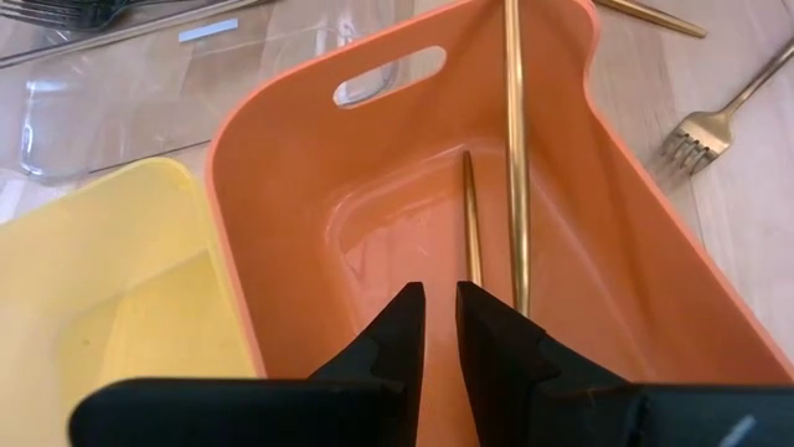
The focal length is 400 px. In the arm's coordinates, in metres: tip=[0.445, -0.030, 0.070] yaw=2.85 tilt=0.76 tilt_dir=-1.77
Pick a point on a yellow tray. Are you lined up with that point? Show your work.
Yellow tray: at (75, 286)
Going straight down, the gripper lands at: (439, 337)
Error right in the image ≈ -0.162 m
Error up in the image ≈ 0.020 m
Image right, in the arm's axes = (cos(yaw), sin(yaw)) = (cos(2.85), sin(2.85)) = (-0.958, 0.287)
Image up, in the arm's axes = (-sin(yaw), cos(yaw)) = (-0.287, -0.958)
Move = error right × image right + error up × image up = -0.162 × (-0.958, 0.287) + 0.020 × (-0.287, -0.958) = (0.149, -0.066) m
Goal = tip + move = (0.445, -0.030) + (0.149, -0.066) = (0.594, -0.096) m
Distance to move = √(0.149² + (-0.066)²) = 0.163 m
Lined up (within 0.02 m)? 0.163 ≥ 0.02, so no
